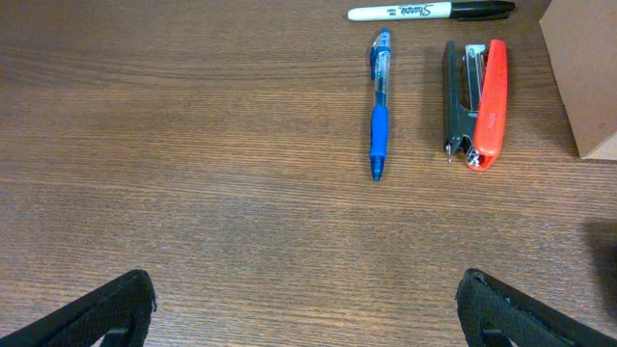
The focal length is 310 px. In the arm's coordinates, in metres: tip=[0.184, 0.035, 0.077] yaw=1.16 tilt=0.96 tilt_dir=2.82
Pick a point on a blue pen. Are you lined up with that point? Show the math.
Blue pen: at (380, 51)
Where the gripper would land if lowered vertically: (327, 311)
Offset right in the picture ≈ 0.048 m
Offset up in the picture ≈ 0.191 m
Picture right, in the arm's axes = (cos(yaw), sin(yaw)) = (cos(1.16), sin(1.16)) = (0.399, 0.917)
Picture up, in the arm's axes = (-sin(yaw), cos(yaw)) = (-0.917, 0.399)
Move = offset right × picture right + offset up × picture up = 0.048 × (0.399, 0.917) + 0.191 × (-0.917, 0.399) = (-0.156, 0.120) m
Target = tip + move = (0.184, 0.035) + (-0.156, 0.120) = (0.028, 0.155) m
Distance to move = √((-0.156)² + 0.120²) = 0.197 m
Lined up (within 0.02 m)? 0.197 ≥ 0.02, so no
